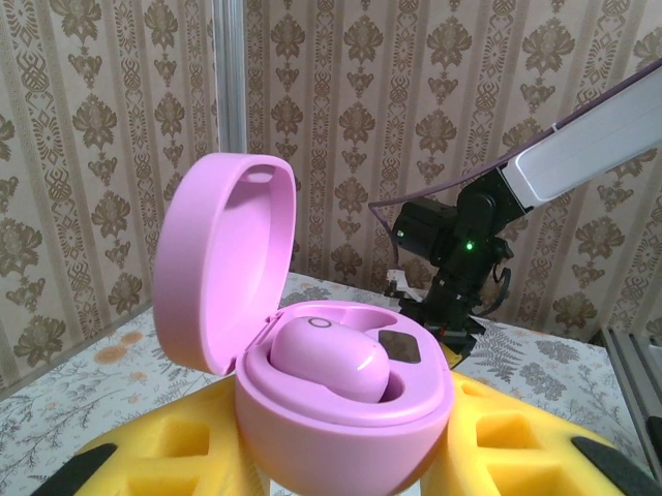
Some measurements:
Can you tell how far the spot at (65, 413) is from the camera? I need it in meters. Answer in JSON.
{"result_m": 0.456}

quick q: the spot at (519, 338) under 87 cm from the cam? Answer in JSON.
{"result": true}

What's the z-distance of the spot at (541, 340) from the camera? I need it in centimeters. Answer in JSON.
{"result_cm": 64.0}

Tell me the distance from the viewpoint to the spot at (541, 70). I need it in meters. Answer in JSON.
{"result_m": 0.590}

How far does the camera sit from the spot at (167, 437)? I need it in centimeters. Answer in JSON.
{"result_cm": 7.4}

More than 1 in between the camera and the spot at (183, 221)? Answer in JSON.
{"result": true}

